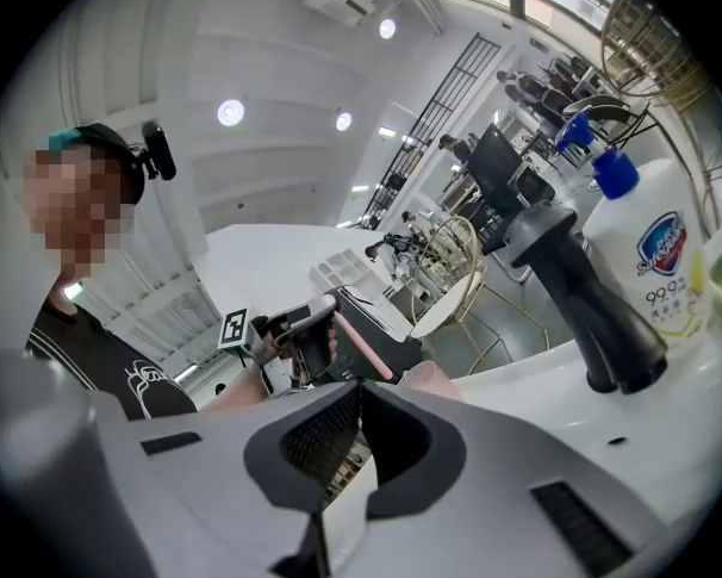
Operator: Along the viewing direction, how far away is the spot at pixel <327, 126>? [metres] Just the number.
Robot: 3.949
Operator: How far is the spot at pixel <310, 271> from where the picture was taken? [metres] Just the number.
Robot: 2.908
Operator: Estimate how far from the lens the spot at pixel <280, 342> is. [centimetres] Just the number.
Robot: 24.2
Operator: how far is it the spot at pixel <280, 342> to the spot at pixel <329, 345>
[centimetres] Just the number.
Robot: 7.3
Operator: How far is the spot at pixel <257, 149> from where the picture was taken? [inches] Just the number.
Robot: 134.7
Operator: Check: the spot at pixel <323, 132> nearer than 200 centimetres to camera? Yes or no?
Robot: no
